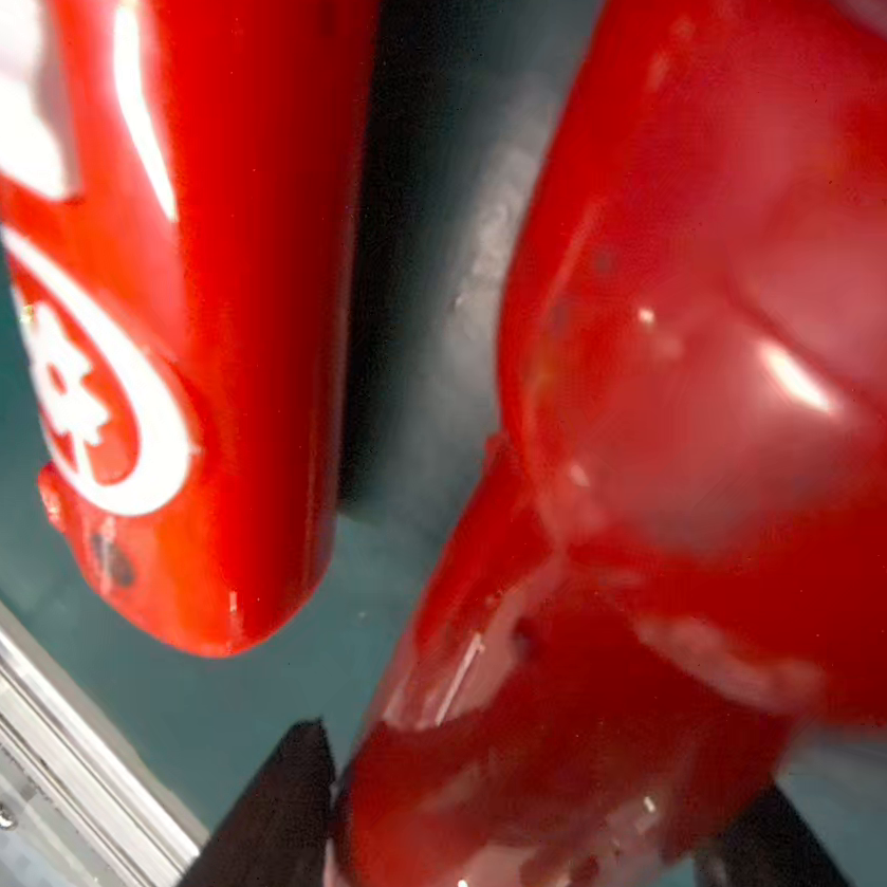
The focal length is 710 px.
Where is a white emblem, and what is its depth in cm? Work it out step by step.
Location: (76, 414)
Endpoints: (48, 257), (148, 513)
Size in pixels = sqrt((148 - 48)**2 + (513 - 257)**2) = 275 px
True size ~ 2.7 cm
Distance from the camera = focal length * true size / size in pixels = 710 * 2.7 / 275 = 7.0 cm
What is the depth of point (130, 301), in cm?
6.3
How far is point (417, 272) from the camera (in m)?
0.09
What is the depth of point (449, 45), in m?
0.08
